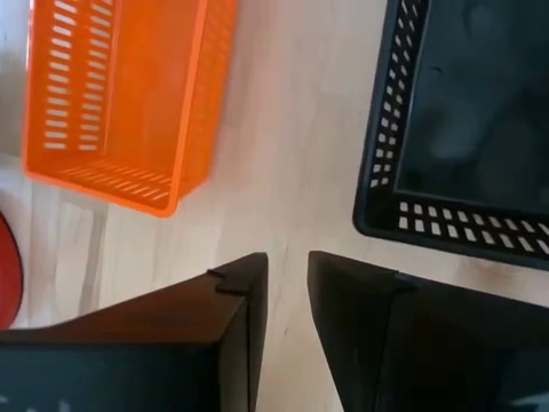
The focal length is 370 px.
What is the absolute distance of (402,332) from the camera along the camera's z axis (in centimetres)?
5.7

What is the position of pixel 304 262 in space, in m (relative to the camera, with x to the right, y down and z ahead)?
(0.018, 0.034, 0.226)

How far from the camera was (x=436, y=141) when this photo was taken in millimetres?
210

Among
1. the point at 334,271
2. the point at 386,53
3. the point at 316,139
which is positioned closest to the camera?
the point at 334,271

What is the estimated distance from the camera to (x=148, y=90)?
0.834ft

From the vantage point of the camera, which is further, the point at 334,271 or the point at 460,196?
the point at 460,196

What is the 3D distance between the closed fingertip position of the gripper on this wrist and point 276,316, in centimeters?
13.0

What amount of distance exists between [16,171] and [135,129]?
0.398 ft

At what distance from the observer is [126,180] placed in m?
0.231

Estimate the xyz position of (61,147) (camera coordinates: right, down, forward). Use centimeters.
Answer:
(-14.3, -4.0, 23.8)

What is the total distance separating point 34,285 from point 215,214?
0.561 ft

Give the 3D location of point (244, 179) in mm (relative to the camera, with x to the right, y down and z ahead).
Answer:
(-20, -17, 236)

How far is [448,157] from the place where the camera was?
8.22 inches

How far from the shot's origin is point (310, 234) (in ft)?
0.737

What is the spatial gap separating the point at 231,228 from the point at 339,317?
0.165m

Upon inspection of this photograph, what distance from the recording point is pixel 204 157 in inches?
8.97

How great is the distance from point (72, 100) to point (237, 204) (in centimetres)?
13.2

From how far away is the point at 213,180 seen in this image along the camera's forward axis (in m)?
0.241

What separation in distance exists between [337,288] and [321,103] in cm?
16.2

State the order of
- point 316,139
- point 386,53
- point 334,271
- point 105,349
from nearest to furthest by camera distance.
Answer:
point 105,349, point 334,271, point 386,53, point 316,139

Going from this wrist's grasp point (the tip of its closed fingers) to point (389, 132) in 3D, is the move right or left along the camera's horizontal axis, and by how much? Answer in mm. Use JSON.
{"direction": "right", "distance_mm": 55}

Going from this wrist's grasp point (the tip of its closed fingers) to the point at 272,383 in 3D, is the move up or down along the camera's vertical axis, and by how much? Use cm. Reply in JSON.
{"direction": "down", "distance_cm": 9.2}

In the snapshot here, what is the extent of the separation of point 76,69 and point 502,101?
25.7cm

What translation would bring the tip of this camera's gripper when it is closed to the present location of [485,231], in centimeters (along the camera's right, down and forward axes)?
(10.0, -0.7, 7.7)

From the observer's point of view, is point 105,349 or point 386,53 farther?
point 386,53

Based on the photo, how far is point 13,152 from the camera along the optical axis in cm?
29.1

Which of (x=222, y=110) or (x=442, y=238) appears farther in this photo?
(x=222, y=110)
